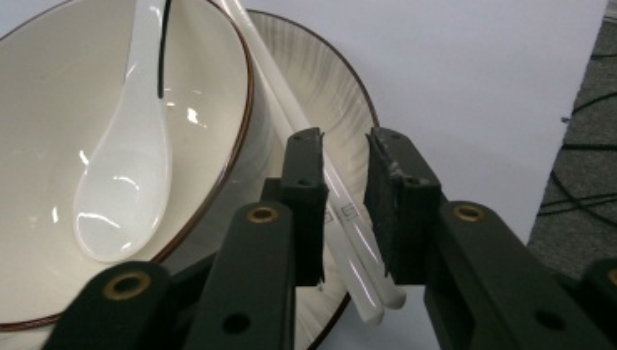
Question: Estimate depth: the white spoon seen at (131,180).
Answer: about 142 millimetres

Question: What's the camera's distance to the surface at (29,99)?
Answer: about 142 millimetres

Question: Work out how far the plate seen at (340,97) is from the camera's viewpoint.
Answer: about 156 millimetres

Question: How far does the bowl seen at (22,223) lie from the point of view of this shot?
Answer: about 137 millimetres

Question: Less than 300 millimetres from the camera: is that where the surface at (121,49) is?
Answer: yes

Question: Estimate depth: the surface at (52,116).
Answer: about 148 millimetres

